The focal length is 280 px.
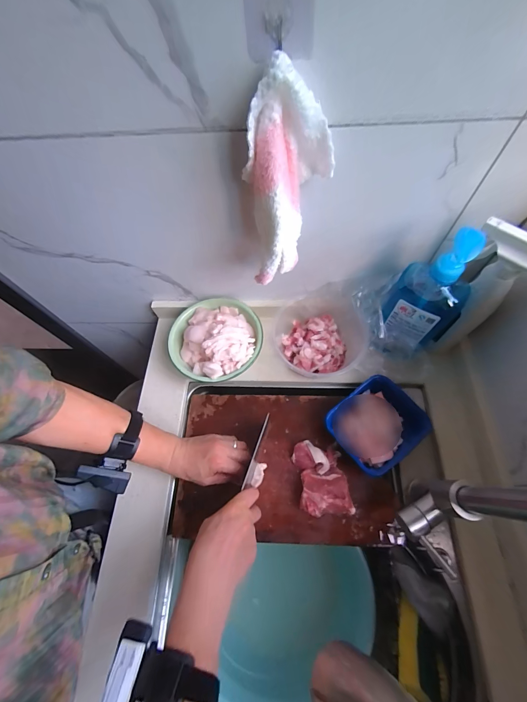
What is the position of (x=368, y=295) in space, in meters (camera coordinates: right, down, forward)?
(0.187, -0.099, 0.509)

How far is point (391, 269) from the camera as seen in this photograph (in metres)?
0.483

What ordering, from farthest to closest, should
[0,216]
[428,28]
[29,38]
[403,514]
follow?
[0,216] → [403,514] → [428,28] → [29,38]

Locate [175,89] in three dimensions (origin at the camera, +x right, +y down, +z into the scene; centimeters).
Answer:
(-8.7, -25.8, 28.1)

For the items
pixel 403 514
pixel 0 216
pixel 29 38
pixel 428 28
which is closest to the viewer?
pixel 29 38

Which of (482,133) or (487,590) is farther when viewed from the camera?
(487,590)

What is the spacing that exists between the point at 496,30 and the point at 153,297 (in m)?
0.606

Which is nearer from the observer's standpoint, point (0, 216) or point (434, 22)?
point (434, 22)

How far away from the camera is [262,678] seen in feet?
1.551

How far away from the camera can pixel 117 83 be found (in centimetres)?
28.4

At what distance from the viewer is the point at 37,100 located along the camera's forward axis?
0.307m

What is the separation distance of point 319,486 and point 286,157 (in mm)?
455

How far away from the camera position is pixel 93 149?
1.110 ft

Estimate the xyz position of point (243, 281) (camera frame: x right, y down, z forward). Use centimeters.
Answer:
(-4.0, -13.8, 56.1)

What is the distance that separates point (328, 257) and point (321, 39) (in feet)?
0.871

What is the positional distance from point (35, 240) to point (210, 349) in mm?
336

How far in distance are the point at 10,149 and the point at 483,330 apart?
2.299ft

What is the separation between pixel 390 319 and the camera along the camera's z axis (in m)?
0.477

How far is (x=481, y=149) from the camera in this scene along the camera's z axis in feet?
1.050

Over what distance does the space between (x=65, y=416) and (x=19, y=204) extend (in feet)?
1.063

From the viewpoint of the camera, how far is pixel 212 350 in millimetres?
499

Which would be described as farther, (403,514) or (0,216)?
(0,216)

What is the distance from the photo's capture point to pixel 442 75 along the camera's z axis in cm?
34.5
